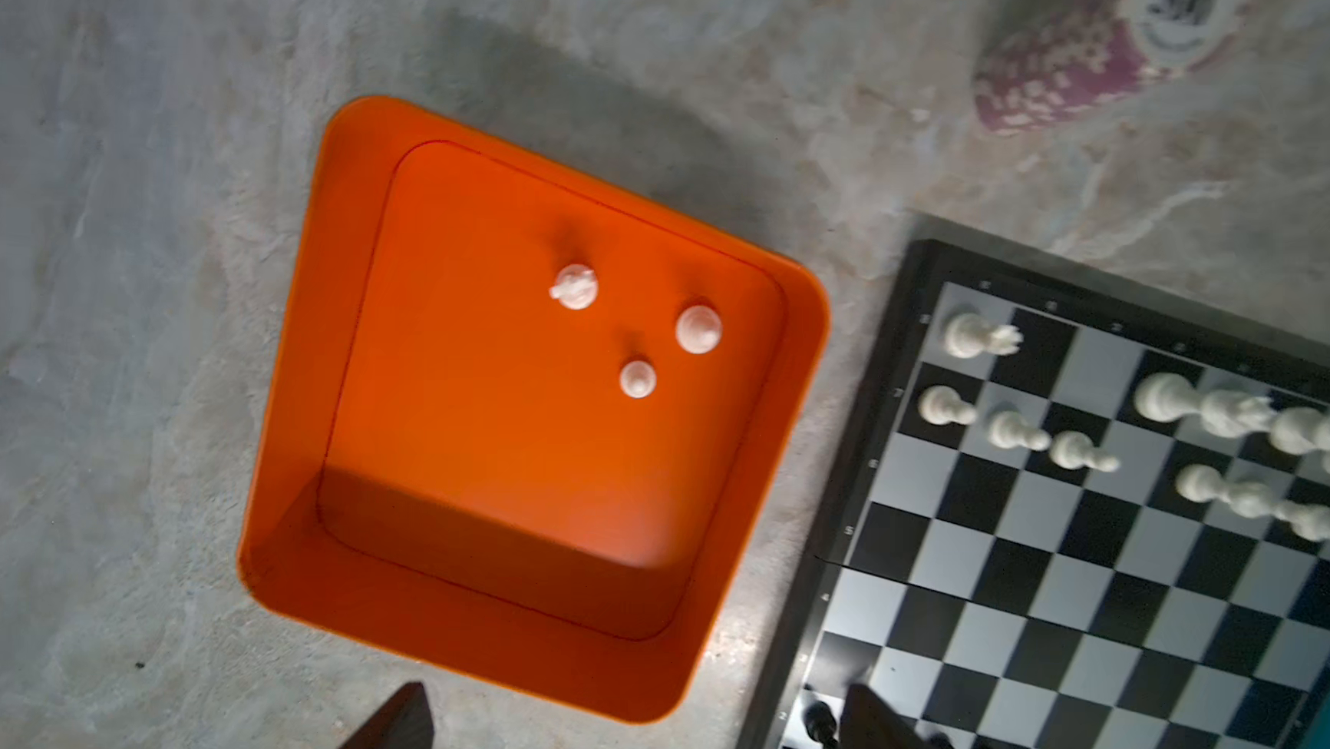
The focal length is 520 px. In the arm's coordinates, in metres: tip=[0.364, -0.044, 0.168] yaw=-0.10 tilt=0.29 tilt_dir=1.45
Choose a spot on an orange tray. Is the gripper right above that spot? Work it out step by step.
Orange tray: at (466, 616)
Spot straight below the gripper: (627, 464)
Error right in the image ≈ -0.074 m
Error up in the image ≈ -0.061 m
Image right, in the arm's axes = (cos(yaw), sin(yaw)) = (cos(-0.10), sin(-0.10)) = (0.995, -0.100)
Image up, in the arm's axes = (-sin(yaw), cos(yaw)) = (0.100, 0.995)
Move = error right × image right + error up × image up = -0.074 × (0.995, -0.100) + (-0.061) × (0.100, 0.995) = (-0.080, -0.053) m
Goal = tip + move = (0.364, -0.044) + (-0.080, -0.053) = (0.284, -0.097) m
Distance to move = √((-0.080)² + (-0.053)²) = 0.096 m
Lined up (within 0.02 m)? 0.096 ≥ 0.02, so no
